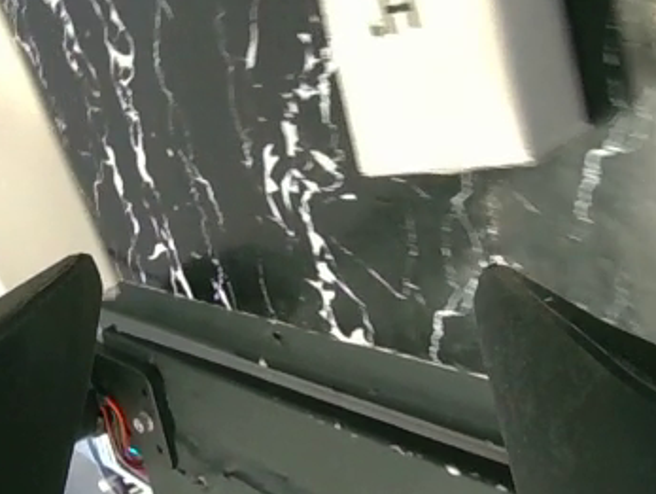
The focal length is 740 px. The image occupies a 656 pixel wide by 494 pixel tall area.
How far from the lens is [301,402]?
0.360 m

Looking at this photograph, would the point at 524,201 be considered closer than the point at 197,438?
Yes

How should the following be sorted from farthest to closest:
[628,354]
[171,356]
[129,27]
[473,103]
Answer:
[171,356] > [129,27] > [473,103] > [628,354]

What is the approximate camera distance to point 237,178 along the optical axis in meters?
0.330

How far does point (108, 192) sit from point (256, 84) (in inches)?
6.47

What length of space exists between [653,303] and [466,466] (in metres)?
0.110

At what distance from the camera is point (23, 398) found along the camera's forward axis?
0.110 meters

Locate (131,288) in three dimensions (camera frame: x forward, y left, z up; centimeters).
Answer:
(45.7, 12.2, -2.5)

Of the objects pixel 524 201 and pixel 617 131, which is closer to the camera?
pixel 617 131

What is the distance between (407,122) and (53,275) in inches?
4.24

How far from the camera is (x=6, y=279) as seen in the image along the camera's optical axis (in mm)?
214

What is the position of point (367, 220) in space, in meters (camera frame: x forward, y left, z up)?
(0.280, -0.015, 0.010)

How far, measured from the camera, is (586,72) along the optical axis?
20.0 cm

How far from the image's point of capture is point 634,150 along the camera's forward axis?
19.9 centimetres

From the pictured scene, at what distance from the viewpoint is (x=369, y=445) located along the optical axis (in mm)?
325

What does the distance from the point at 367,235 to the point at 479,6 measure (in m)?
0.121

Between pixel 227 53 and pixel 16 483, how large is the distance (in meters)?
0.228

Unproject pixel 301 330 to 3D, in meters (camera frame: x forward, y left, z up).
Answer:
(0.360, 0.013, -0.039)

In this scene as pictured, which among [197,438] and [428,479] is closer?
[428,479]

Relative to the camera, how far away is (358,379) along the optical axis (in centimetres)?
34.1

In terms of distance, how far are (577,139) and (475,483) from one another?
0.142 metres

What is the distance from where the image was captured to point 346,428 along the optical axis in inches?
13.16

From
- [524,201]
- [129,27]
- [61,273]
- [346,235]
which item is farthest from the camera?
[129,27]
